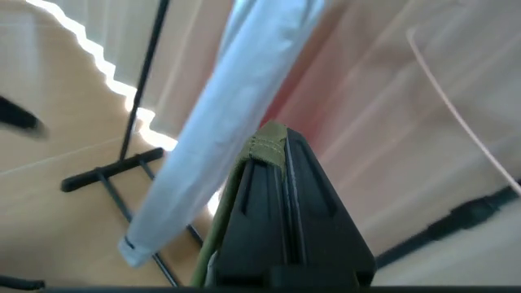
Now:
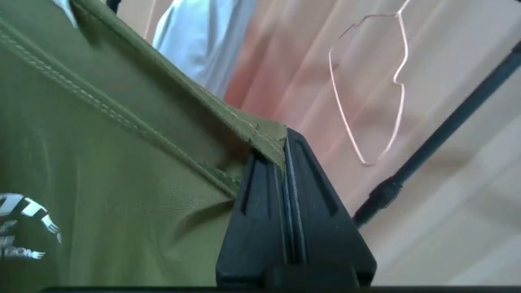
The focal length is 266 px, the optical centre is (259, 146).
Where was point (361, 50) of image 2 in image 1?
[454, 33]
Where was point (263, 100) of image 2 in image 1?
[324, 80]
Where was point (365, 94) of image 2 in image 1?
[448, 85]
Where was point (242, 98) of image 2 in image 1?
[301, 76]
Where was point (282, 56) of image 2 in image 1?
[354, 32]
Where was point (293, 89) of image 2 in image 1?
[361, 71]
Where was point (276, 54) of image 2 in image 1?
[347, 29]
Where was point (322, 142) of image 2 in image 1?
[385, 133]
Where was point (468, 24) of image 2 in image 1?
out of view
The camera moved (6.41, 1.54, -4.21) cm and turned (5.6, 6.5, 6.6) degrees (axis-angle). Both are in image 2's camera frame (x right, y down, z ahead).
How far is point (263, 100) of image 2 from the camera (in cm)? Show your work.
Same point in image 1: (324, 80)
Lens distortion: small
Without the rotation = (324, 80) rotated by (-5.6, -6.5, -6.6) degrees = (286, 103)
Shift in x = 286 - 263 = 23 px
Pixels from centre = 286 - 259 = 27 px
Depth = (focal length * move right - pixels from centre * move ahead) / shift = (266 * 6.41 - 27 * (-4.21)) / 23 = (1705.06 - (-113.67)) / 23 = 1818.73 / 23 = 79.1 cm
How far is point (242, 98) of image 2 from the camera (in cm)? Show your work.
Same point in image 1: (301, 76)
Lens distortion: small
Without the rotation = (301, 76) rotated by (-5.6, -6.5, -6.6) degrees = (263, 101)
Shift in x = 263 - 242 = 21 px
Pixels from centre = 263 - 259 = 4 px
Depth = (focal length * move right - pixels from centre * move ahead) / shift = (266 * 6.41 - 4 * (-4.21)) / 21 = (1705.06 - (-16.84)) / 21 = 1721.9 / 21 = 82.0 cm
